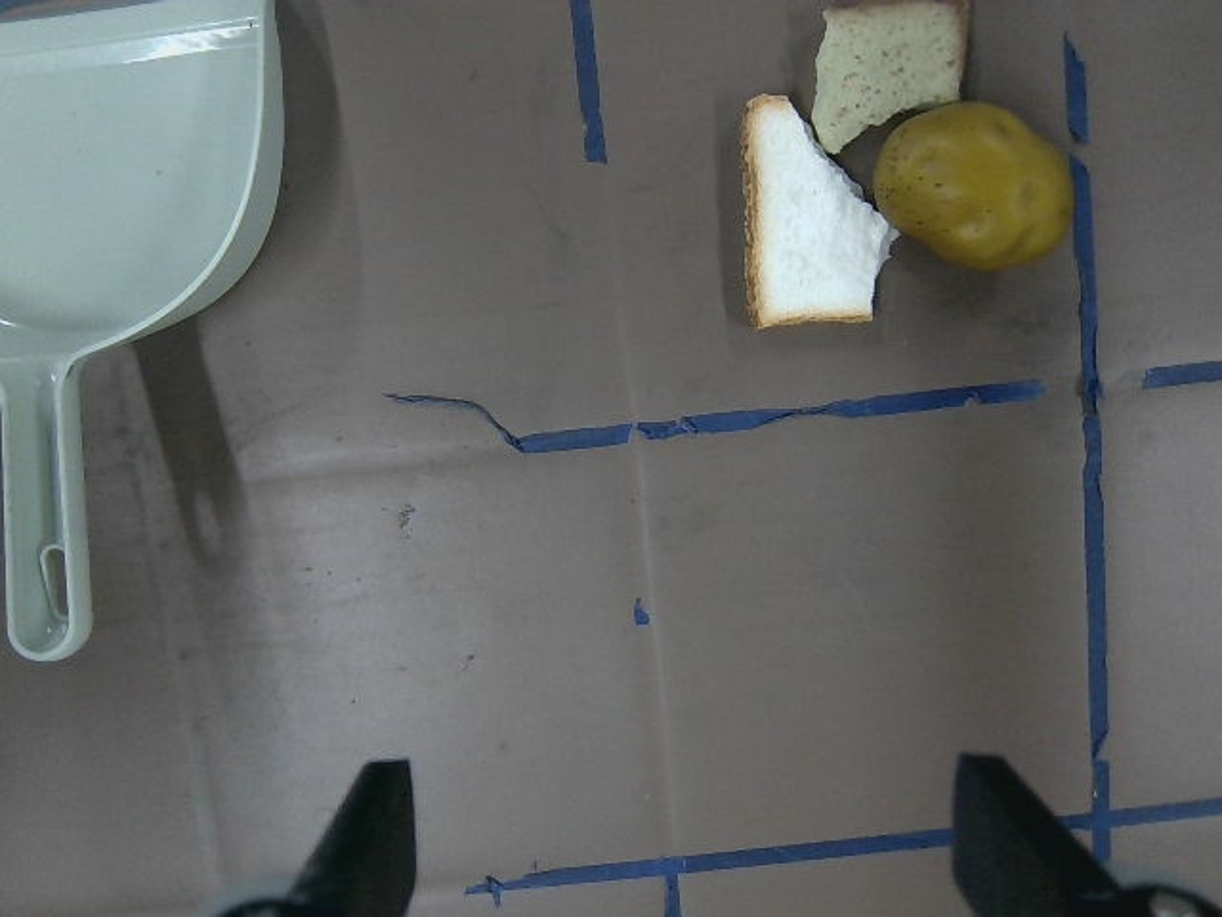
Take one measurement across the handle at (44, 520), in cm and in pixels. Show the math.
True span ≈ 12.8 cm
Opposite edges: (39, 363), (50, 659)
Span in the image = sqrt((50 - 39)^2 + (659 - 363)^2) = 296 px
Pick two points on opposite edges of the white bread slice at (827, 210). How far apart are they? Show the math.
True span ≈ 6.0 cm
Opposite edges: (748, 212), (874, 209)
Span in the image = sqrt((874 - 748)^2 + (212 - 209)^2) = 126 px
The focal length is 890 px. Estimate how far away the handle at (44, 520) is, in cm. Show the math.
Depth = focal length * true span / span in the image = 890 * 12.8 / 296 = 38.5 cm
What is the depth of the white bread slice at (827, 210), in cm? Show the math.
Depth = focal length * true span / span in the image = 890 * 6.0 / 126 = 42.4 cm
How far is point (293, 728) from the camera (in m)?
0.474
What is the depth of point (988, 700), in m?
0.472
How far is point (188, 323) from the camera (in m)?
0.447
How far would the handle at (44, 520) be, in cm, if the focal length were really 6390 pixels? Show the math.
Depth = focal length * true span / span in the image = 6390 * 12.8 / 296 = 276.3 cm
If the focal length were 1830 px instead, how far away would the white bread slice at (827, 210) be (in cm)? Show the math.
Depth = focal length * true span / span in the image = 1830 * 6.0 / 126 = 87.1 cm
